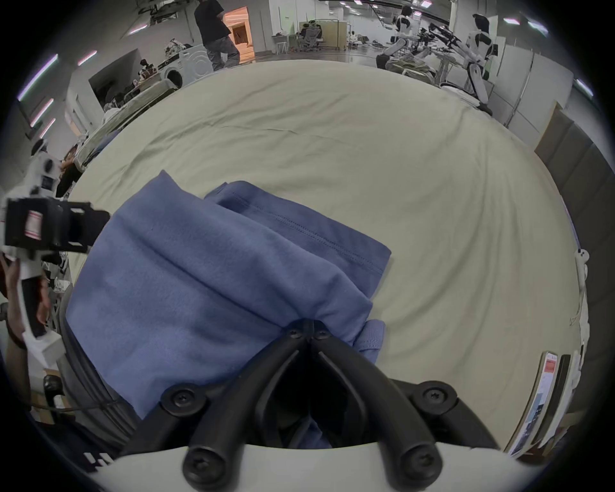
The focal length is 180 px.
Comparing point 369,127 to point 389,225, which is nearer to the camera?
point 389,225

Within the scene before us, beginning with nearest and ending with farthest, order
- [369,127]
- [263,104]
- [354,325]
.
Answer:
[354,325], [369,127], [263,104]

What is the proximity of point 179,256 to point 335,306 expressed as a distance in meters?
0.105

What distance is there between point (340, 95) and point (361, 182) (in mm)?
250

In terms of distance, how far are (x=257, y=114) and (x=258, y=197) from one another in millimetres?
192

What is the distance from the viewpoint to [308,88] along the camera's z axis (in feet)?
0.952

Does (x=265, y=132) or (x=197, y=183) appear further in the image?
(x=265, y=132)

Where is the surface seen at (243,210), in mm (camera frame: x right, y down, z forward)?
(-55, -30, 148)

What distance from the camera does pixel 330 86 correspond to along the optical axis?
301 millimetres

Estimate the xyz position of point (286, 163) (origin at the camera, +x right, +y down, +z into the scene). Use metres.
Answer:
(-0.021, -0.084, 0.172)

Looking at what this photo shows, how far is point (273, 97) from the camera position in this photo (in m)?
0.272

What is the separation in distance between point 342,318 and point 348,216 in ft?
0.254

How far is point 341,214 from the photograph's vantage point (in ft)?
0.464

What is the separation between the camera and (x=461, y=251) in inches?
4.86

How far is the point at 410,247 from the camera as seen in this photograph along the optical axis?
5.14 inches

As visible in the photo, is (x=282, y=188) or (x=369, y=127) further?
(x=369, y=127)

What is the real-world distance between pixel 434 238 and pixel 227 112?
365 millimetres

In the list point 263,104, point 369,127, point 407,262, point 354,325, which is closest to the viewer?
point 354,325

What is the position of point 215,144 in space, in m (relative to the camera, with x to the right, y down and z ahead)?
(-0.123, -0.136, 0.201)

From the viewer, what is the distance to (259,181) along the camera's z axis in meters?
0.161

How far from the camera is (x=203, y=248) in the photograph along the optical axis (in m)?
0.102

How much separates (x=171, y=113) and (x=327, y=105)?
0.461 m

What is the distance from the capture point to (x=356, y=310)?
0.105 meters
